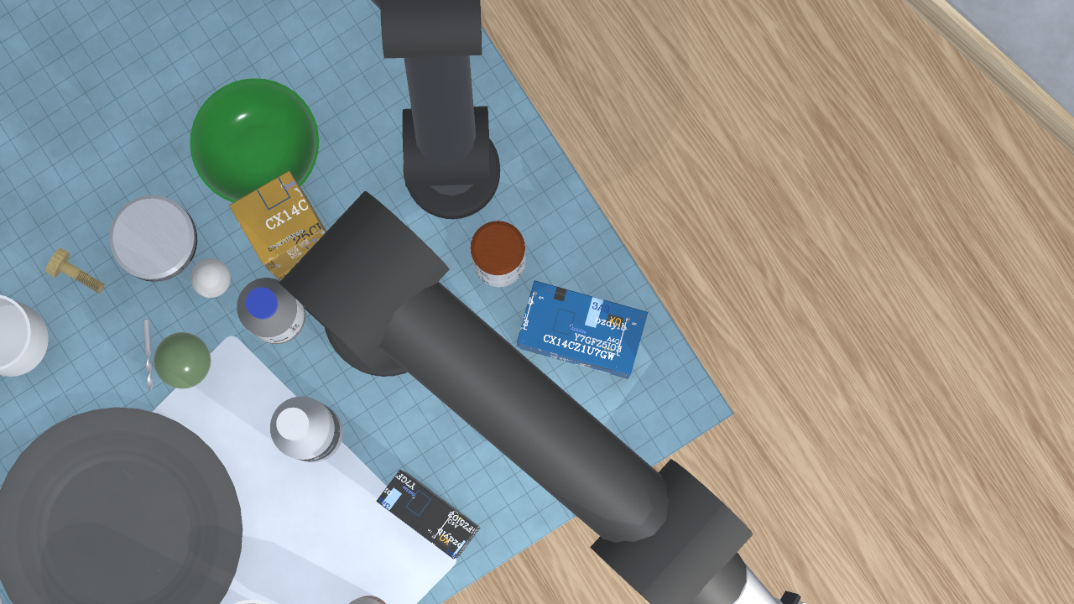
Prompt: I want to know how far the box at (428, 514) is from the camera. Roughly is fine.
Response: 2.5 m.

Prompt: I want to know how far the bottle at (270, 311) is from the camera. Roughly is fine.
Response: 2.5 m.

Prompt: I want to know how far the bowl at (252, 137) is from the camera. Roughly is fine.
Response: 2.7 m.

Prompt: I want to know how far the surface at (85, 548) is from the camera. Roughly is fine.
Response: 2.7 m.

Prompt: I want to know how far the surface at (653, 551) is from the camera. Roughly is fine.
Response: 2.2 m.

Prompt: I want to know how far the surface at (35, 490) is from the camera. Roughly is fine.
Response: 2.6 m.

